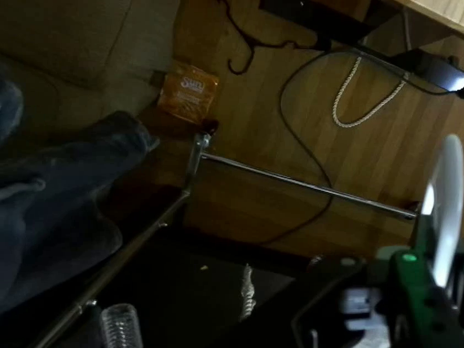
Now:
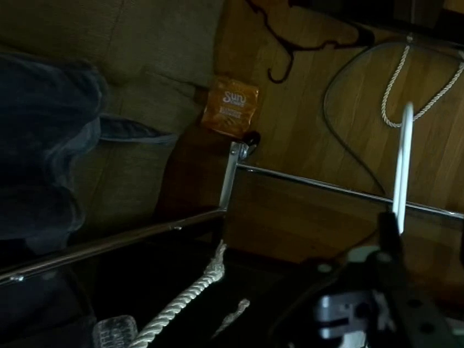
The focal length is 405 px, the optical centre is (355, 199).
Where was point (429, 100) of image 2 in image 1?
[374, 107]
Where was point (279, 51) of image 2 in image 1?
[240, 44]
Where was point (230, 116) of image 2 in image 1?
[188, 102]
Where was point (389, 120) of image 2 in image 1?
[338, 120]
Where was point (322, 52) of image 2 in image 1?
[282, 50]
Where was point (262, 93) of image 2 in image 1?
[221, 82]
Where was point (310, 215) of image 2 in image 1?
[263, 198]
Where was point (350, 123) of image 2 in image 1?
[304, 119]
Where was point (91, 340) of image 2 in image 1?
[98, 327]
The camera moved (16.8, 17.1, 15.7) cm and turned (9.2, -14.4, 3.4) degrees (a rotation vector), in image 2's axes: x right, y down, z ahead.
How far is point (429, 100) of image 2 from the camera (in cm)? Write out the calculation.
Same point in image 1: (374, 107)
Lens distortion: small
Corrected for the turn = (374, 107) rotated by (-9.2, 14.4, -3.4) degrees = (474, 167)
Parallax in y = 167 − 100 = 67 px
Pixels from centre = 167 − 199 = -32 px
Depth = (focal length × move down − pixels from centre × move ahead) ÷ parallax = (405 × 17.1 − (-32) × 15.7) ÷ 67 = (6925.5 − (-502.4)) ÷ 67 = 7427.9 ÷ 67 = 110.9 cm
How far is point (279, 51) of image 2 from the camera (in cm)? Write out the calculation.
Same point in image 1: (240, 44)
Lens distortion: small
Corrected for the turn = (240, 44) rotated by (-9.2, 14.4, -3.4) degrees = (341, 123)
Parallax in y = 123 − 51 = 72 px
Pixels from centre = 123 − 199 = -76 px
Depth = (focal length × move down − pixels from centre × move ahead) ÷ parallax = (405 × 17.1 − (-76) × 15.7) ÷ 72 = (6925.5 − (-1193.2)) ÷ 72 = 8118.7 ÷ 72 = 112.8 cm
